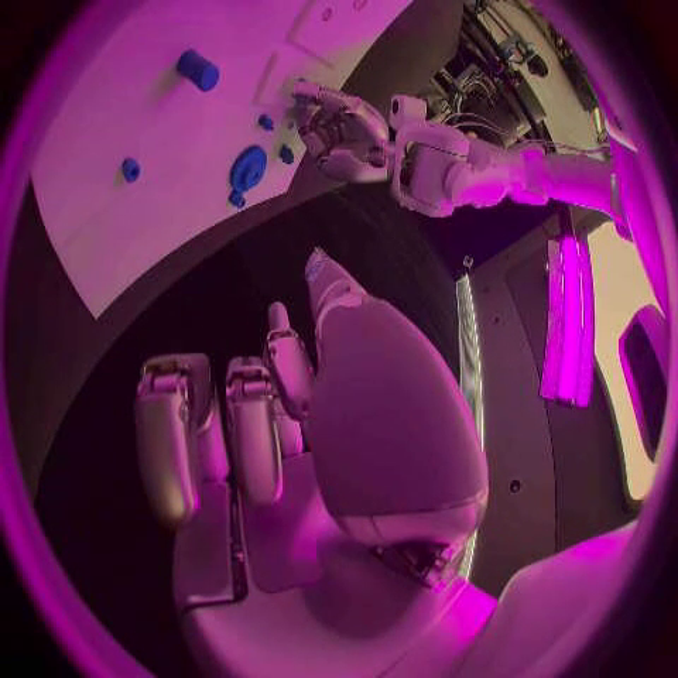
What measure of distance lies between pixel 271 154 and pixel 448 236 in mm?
2716

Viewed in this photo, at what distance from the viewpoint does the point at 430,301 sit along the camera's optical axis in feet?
5.314

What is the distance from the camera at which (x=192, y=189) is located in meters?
0.164

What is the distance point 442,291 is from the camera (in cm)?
193.3

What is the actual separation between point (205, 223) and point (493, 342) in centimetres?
217.2

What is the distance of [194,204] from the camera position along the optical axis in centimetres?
18.2

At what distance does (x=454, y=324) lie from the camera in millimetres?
1915

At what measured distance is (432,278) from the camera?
1834 mm

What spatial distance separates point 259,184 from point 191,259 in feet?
0.516

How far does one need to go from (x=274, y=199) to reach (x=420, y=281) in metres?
1.530

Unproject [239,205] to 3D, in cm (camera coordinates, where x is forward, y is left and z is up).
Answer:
(24.4, 14.5, 16.5)

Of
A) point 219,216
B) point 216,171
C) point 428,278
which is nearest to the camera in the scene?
point 216,171

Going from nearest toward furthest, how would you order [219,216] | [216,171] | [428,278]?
1. [216,171]
2. [219,216]
3. [428,278]

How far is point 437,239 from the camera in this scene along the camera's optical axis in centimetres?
227.4

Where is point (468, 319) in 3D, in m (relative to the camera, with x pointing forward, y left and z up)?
(1.930, -1.590, 0.187)

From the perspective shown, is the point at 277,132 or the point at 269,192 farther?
the point at 269,192

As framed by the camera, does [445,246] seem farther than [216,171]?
Yes

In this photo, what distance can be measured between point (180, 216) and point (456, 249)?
9.706 ft

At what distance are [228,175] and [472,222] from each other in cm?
282.7

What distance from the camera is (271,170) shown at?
0.897 feet

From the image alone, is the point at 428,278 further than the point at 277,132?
Yes

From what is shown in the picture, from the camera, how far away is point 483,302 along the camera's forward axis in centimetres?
184.0

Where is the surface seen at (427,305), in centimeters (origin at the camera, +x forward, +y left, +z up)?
(156.4, -82.6, 24.0)
